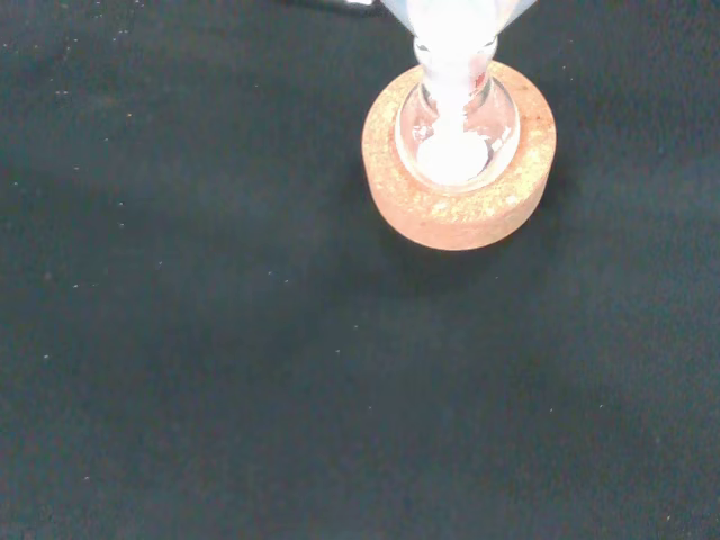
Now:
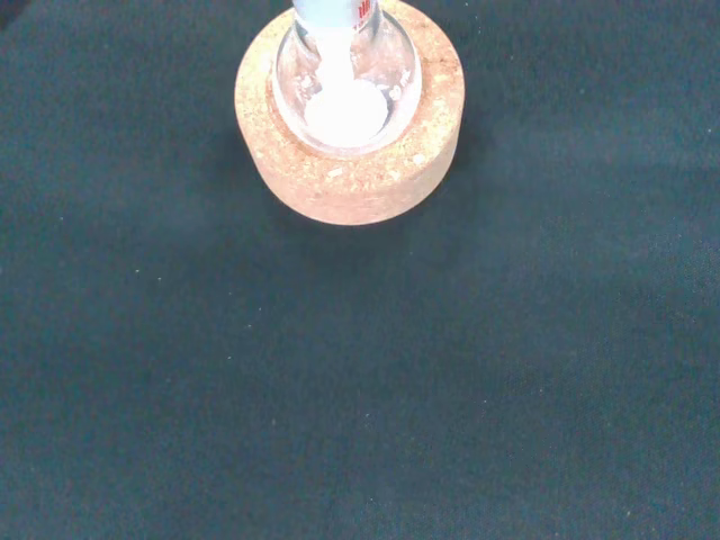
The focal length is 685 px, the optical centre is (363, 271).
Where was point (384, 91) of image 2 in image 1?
[486, 141]
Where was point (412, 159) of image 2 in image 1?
[505, 199]
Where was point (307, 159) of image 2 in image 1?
[418, 193]
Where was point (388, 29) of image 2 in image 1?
[496, 93]
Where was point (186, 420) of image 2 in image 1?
[299, 397]
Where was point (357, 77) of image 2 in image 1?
[466, 130]
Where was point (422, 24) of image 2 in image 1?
[524, 86]
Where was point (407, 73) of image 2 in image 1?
[508, 129]
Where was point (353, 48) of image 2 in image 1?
[466, 109]
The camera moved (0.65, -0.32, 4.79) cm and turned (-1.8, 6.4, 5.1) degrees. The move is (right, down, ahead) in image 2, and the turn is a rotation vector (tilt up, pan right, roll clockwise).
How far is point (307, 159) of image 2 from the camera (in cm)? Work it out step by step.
Match in image 1: (418, 193)
Lens distortion: small
With the camera's turn undone = (418, 193) rotated by (1.8, -6.4, -5.1) degrees = (333, 170)
Disparity in x = 333 - 307 = 26 px
Pixels from centre = 333 - 363 = -30 px
Depth = (focal length × move right - pixels from centre × move ahead) / disparity = (685 × 0.65 - (-30) × 4.79) / 26 = (445.25 - (-143.7)) / 26 = 588.95 / 26 = 22.7 cm
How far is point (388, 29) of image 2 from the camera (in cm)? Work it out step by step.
Match in image 1: (496, 93)
Lens distortion: small
With the camera's turn undone = (496, 93) rotated by (1.8, -6.4, -5.1) degrees = (402, 65)
Disparity in y = 65 - 29 = 36 px
Pixels from centre = 65 - 271 = -206 px
Depth = (focal length × move down - pixels from centre × move ahead) / disparity = (685 × (-0.32) - (-206) × 4.79) / 36 = (-219.2 - (-986.74)) / 36 = 767.54 / 36 = 21.3 cm
